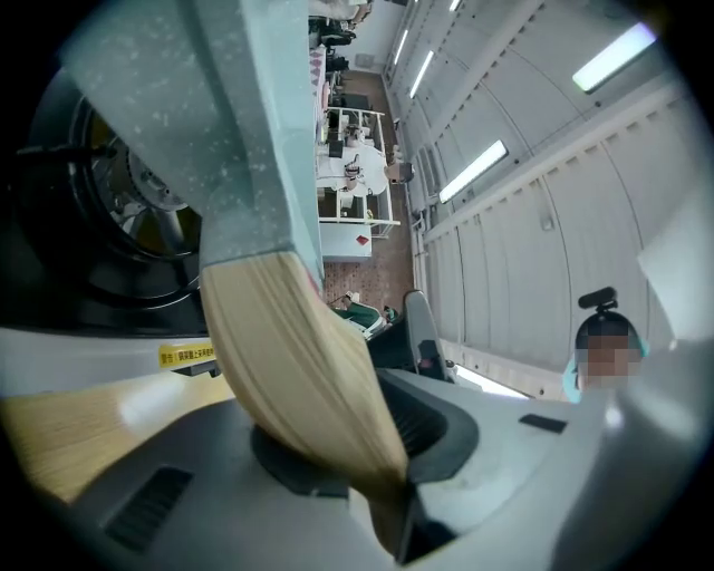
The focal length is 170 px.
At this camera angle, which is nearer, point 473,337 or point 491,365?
point 491,365

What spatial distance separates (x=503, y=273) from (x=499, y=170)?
4.160 ft

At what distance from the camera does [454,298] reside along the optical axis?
2.784 metres

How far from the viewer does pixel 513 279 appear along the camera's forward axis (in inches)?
64.03

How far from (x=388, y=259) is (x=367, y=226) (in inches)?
35.32

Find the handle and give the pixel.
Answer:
[296, 367]

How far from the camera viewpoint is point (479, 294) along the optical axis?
2.212 m

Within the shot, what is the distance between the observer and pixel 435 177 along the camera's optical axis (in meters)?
2.891

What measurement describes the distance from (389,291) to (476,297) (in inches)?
61.20

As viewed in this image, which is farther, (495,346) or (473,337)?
(473,337)

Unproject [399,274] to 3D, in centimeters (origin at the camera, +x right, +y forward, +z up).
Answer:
(80.4, 330.1, 22.7)

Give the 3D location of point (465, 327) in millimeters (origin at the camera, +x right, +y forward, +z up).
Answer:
(1726, 2441, -670)

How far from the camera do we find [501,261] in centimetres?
181.6

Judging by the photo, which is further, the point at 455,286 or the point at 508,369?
the point at 455,286

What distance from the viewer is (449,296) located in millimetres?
2956

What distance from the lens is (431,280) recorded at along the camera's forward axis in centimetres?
305.8

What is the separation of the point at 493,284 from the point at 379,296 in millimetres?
1938

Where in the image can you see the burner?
[100, 212]

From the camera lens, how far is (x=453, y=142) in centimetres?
251.4

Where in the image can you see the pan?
(212,122)
